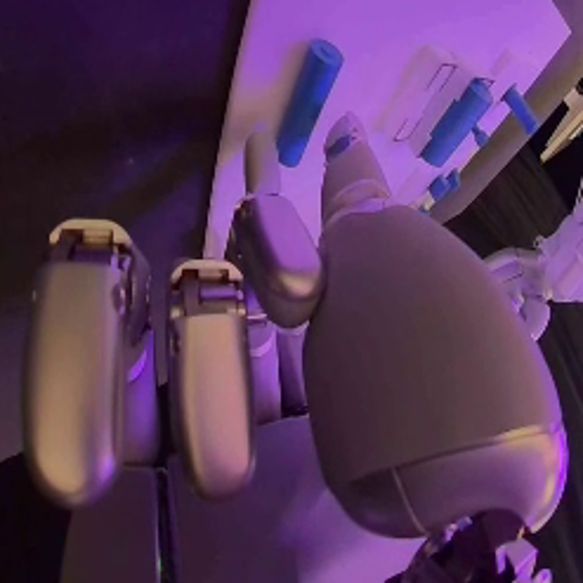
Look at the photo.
Operator: Which is further into the scene, the peg at pixel (308, 102) or the spot at pixel (574, 461)?
Robot: The spot at pixel (574, 461) is more distant.
Operator: What's the camera depth reading for the spot at pixel (291, 135)? A rough figure will do.
Robot: The camera is 131mm from the spot at pixel (291, 135).
Operator: Depth of the spot at pixel (239, 107) from the viewer? A rough figure will do.
Robot: I'd estimate 119mm.
Operator: Compute the depth of the spot at pixel (208, 218) in camera coordinates. A rough figure will do.
Robot: It's roughly 174mm from the lens.
Operator: How far off is the spot at pixel (388, 100) from whoever took this picture? A rough figure will do.
Robot: Maybe 167mm.
Operator: From this vantage point, how far off is the spot at pixel (426, 34)? A rough figure will do.
Robot: Approximately 134mm.
Operator: please estimate depth for the spot at pixel (126, 171)
A rough figure will do.
Robot: It's 121mm away.
